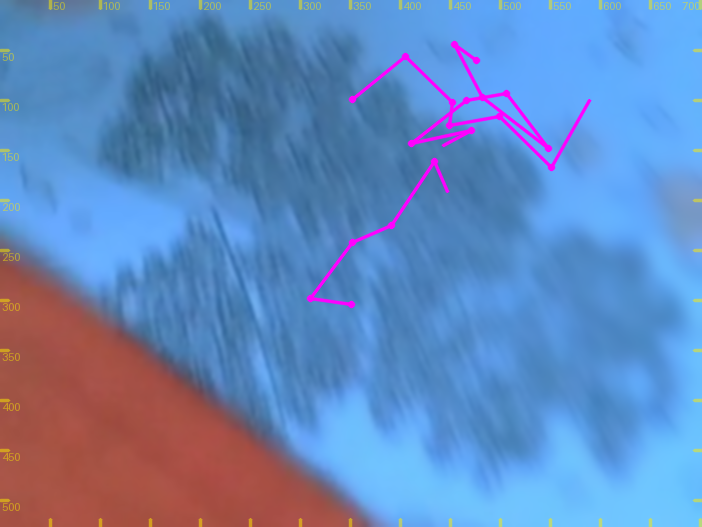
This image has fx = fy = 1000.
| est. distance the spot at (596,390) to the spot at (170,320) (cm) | 9 |
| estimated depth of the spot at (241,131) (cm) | 20 |
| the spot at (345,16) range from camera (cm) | 21 |
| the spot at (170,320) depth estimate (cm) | 20 |
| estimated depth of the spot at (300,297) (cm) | 20 |
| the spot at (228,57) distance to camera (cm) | 21 |
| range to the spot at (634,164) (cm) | 22 |
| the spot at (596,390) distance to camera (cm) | 21 |
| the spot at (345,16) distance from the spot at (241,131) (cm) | 3 |
